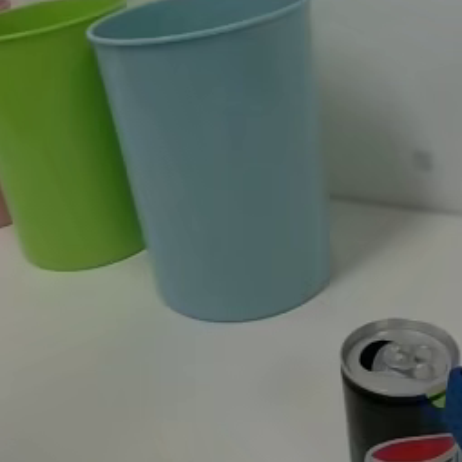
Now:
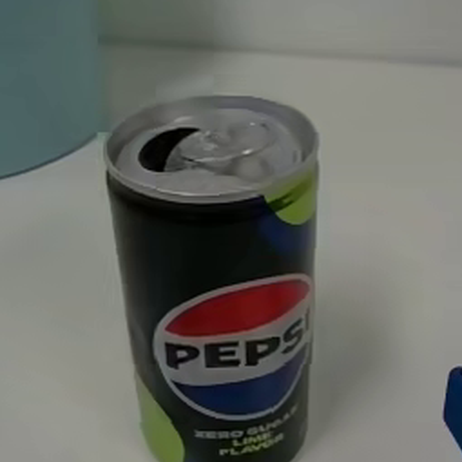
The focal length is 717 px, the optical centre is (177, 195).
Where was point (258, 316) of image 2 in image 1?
[424, 455]
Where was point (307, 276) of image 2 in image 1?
[455, 434]
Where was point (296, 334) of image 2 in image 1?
out of view
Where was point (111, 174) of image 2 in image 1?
[343, 370]
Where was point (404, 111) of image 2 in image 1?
out of view
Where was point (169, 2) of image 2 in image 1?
[384, 173]
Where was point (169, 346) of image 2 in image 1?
out of view
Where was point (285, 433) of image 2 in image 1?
out of view
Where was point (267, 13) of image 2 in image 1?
out of view
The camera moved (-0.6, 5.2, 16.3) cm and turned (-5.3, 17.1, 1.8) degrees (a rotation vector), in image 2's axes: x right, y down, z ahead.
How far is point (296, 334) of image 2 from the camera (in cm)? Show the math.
Match in image 1: out of view, so can't triangulate
Depth by eye ~ 18.4 cm
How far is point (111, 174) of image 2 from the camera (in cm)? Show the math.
Match in image 1: (343, 370)
Lens distortion: small
With the camera's turn undone = (343, 370) rotated by (5.3, -17.1, -1.8) degrees = (129, 296)
Disparity in y = 296 - 174 = 122 px
Pixels from centre = 296 - 195 = 101 px
Depth = (focal length * move down - pixels from centre * move ahead) / disparity = (717 * 5.2 - 101 * 16.3) / 122 = (3728.4 - 1646.3) / 122 = 2082.1 / 122 = 17.1 cm
